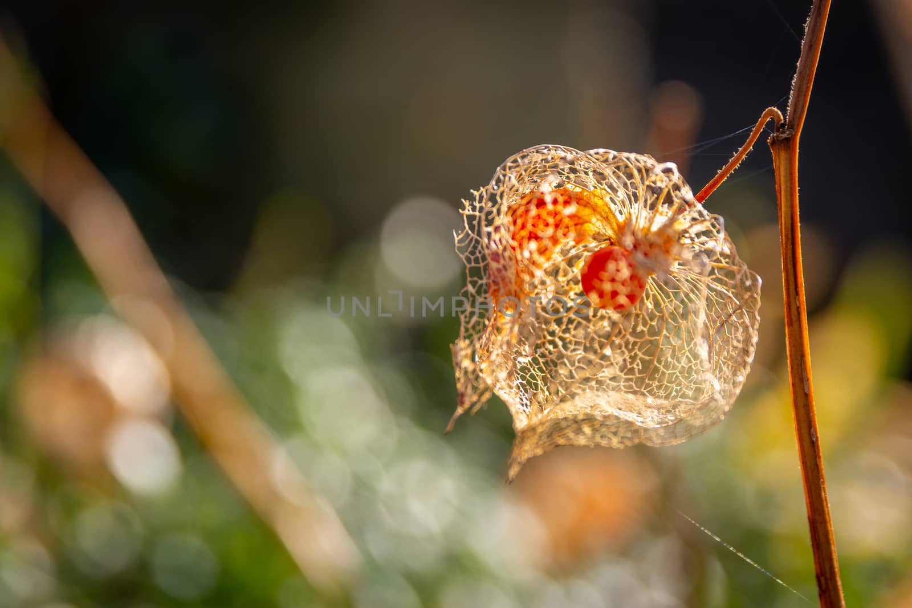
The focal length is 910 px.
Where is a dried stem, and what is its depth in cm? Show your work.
Position in the image: (740, 153)
Edge pixels: (697, 202), (777, 109)
Size in pixels = √((777 − 697)² + (202 − 109)²) = 123 px
Physical size ≈ 1.6 cm
Distance = focal length × physical size ÷ size in pixels = 910 × 1.6 ÷ 123 = 11.8 cm
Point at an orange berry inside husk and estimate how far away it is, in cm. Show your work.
Position in the image: (612, 279)
Edge pixels: (594, 252), (630, 306)
Size in pixels = √((630 − 594)² + (306 − 252)²) = 65 px
Physical size ≈ 1.0 cm
Distance = focal length × physical size ÷ size in pixels = 910 × 1.0 ÷ 65 = 14.0 cm
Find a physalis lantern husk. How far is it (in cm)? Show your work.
Position in the image: (598, 304)
Edge pixels: (497, 170), (700, 432)
Size in pixels = √((700 − 497)² + (432 − 170)²) = 331 px
Physical size ≈ 5.4 cm
Distance = focal length × physical size ÷ size in pixels = 910 × 5.4 ÷ 331 = 14.8 cm
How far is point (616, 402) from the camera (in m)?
0.147
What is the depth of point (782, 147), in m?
0.107
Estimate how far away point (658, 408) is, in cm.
14.5
